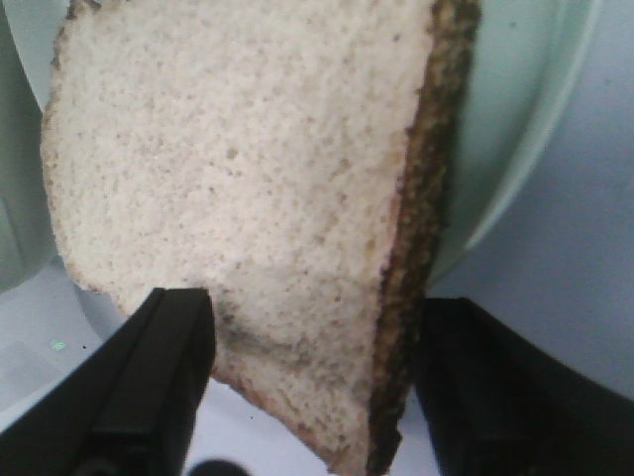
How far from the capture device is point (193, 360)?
96mm

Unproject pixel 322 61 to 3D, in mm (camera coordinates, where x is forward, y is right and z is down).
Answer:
(95, 1, -30)

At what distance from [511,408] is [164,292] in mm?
73

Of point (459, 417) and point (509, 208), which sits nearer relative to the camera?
point (459, 417)

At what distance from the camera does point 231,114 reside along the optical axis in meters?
0.114

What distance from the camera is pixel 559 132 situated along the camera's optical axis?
0.316 ft

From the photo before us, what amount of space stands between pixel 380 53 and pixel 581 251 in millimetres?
59

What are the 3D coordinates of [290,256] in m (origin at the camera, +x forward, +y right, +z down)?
(0.108, -0.006, 0.009)

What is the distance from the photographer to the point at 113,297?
0.513 feet

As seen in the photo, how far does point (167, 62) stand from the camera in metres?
0.125

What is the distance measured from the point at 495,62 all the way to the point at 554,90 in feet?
0.040

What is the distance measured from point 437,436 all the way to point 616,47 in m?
0.077

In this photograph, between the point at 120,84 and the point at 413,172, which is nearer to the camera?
the point at 413,172

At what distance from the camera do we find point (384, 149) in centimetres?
9.0

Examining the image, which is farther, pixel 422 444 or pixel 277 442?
pixel 277 442

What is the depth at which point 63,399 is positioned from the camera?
2.94 inches

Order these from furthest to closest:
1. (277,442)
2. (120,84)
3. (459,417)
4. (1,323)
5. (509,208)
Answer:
(1,323) → (277,442) → (120,84) → (509,208) → (459,417)

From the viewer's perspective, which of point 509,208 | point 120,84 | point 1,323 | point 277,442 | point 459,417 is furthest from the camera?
point 1,323

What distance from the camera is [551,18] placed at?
8.4 cm

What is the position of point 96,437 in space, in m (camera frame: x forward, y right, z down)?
(0.069, -0.031, 0.031)

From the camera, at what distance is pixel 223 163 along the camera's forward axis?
0.390 feet

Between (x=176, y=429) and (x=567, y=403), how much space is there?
62mm

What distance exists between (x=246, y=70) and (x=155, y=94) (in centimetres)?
3.5
